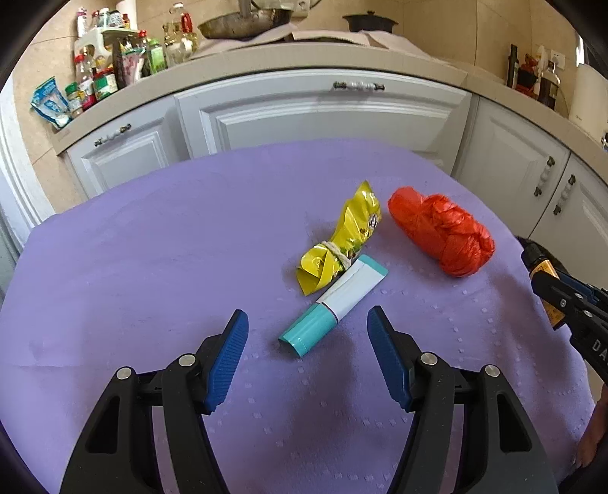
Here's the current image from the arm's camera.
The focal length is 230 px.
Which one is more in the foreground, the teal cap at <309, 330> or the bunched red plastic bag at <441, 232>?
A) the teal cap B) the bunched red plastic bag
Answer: A)
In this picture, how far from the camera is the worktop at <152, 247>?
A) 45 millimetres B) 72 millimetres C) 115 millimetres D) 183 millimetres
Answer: D)
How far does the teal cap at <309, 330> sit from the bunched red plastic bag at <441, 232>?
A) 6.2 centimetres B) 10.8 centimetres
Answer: B)
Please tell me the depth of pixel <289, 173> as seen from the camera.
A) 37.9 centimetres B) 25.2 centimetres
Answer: B)
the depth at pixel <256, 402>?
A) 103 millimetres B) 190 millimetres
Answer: A)
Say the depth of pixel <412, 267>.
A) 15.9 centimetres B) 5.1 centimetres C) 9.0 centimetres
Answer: A)
